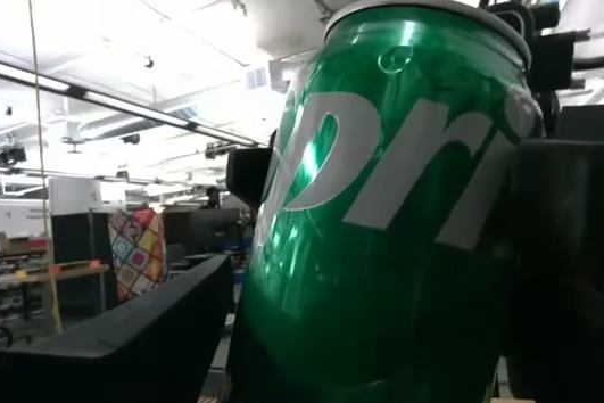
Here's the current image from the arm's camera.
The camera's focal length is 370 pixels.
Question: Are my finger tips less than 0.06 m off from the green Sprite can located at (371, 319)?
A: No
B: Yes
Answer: B

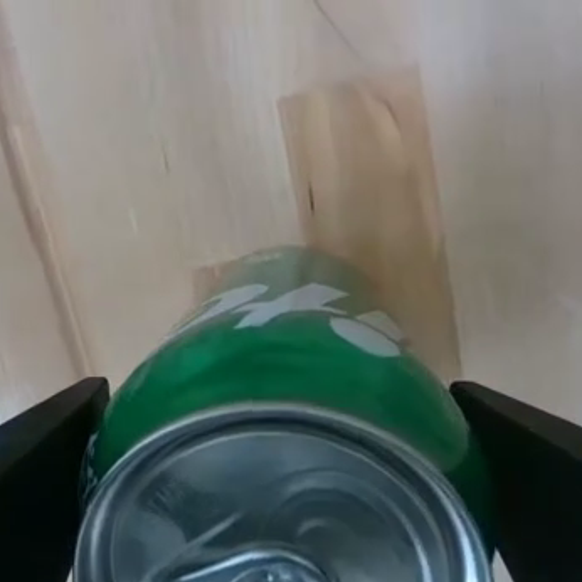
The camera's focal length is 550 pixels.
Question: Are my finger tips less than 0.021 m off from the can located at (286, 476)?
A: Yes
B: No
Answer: B

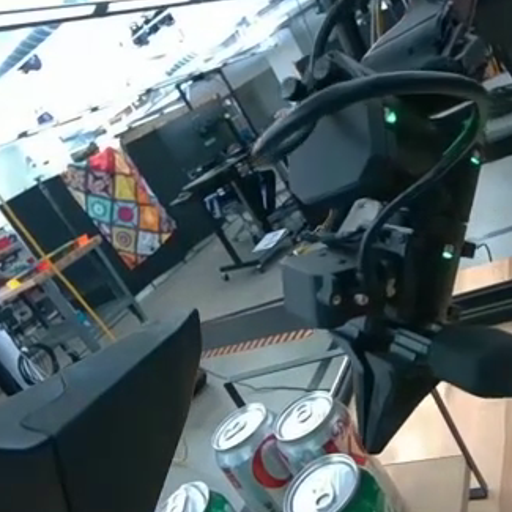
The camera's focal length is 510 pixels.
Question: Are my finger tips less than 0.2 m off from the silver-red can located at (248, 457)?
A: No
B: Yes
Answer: A

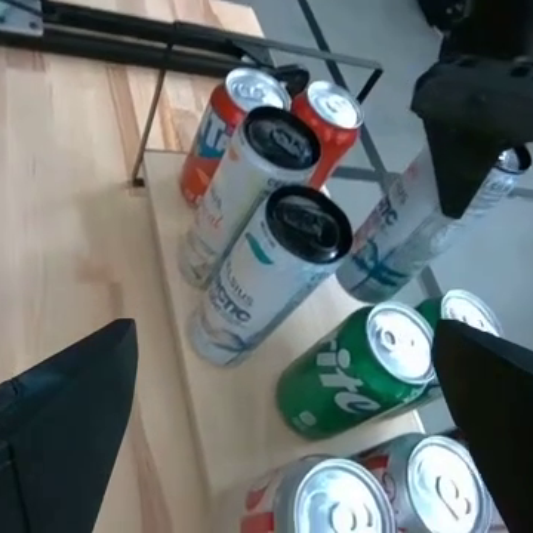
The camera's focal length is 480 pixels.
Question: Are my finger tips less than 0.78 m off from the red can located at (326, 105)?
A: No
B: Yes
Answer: B

